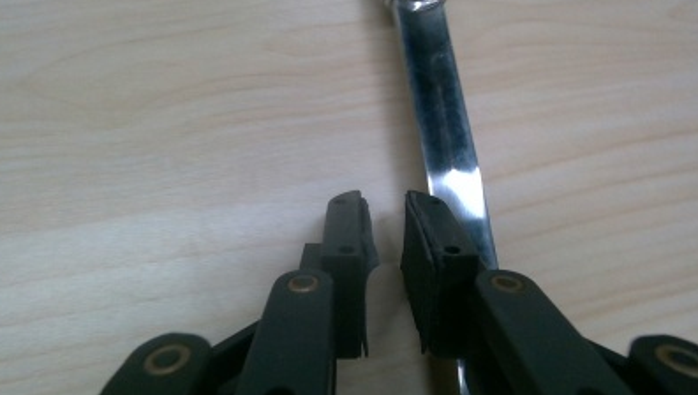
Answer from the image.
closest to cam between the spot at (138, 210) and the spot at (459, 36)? The spot at (138, 210), it seems.
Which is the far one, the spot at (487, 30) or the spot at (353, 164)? I think the spot at (487, 30).
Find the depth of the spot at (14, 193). The spot at (14, 193) sits about 101 mm away.
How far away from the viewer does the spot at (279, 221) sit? Depth: 112 mm.
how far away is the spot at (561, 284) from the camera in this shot The spot at (561, 284) sits about 123 mm away.
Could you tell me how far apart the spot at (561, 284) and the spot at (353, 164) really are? Straight line: 78 mm.
